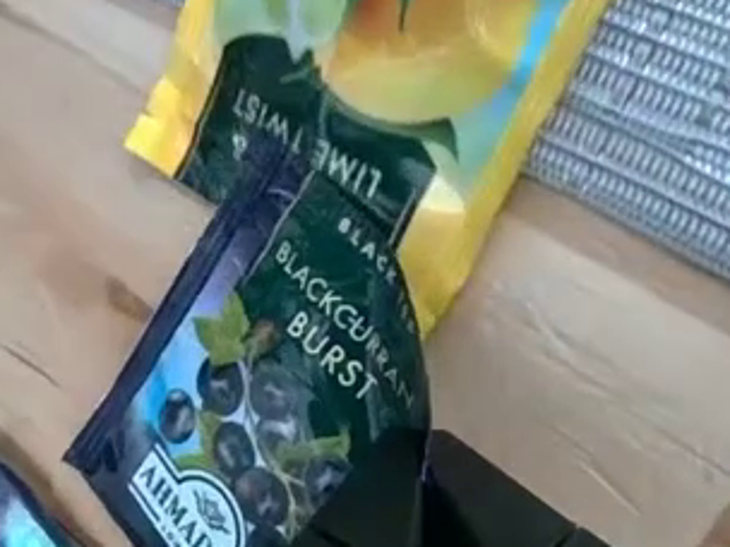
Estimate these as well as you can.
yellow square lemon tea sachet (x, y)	<387, 13>
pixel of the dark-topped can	Not in view
